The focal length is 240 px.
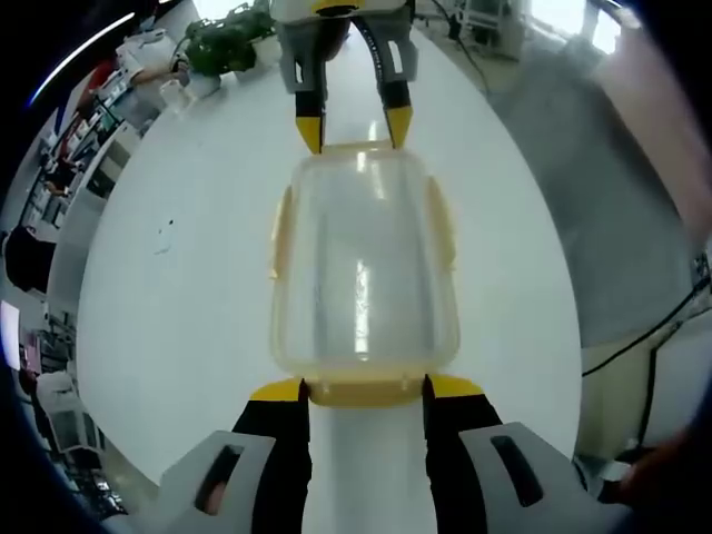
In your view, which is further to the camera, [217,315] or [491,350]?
[217,315]

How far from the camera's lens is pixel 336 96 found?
364mm

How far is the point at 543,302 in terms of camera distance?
0.205 metres

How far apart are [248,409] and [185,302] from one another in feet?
0.881

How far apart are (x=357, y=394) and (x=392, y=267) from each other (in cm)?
11.5

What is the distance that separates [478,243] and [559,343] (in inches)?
6.06

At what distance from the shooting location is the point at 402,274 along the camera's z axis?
0.196m

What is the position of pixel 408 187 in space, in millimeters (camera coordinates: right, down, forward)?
(45, -79, 223)

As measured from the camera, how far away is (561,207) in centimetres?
24.0

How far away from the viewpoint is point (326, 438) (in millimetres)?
185

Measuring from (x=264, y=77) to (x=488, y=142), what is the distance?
0.620m

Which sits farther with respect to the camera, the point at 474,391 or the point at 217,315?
the point at 217,315

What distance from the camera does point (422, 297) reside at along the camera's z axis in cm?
18.9

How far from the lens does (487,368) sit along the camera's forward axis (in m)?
0.192

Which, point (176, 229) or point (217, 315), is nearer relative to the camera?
point (217, 315)

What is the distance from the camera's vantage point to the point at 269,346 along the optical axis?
0.221 m

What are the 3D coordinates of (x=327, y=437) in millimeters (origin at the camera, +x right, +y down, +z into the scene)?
(-35, 167, 185)

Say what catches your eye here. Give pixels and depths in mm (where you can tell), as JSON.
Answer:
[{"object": "black cable", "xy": [648, 334]}, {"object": "potted plant", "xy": [223, 45]}, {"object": "white table", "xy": [189, 289], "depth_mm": 257}, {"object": "clear plastic container", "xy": [362, 263]}]
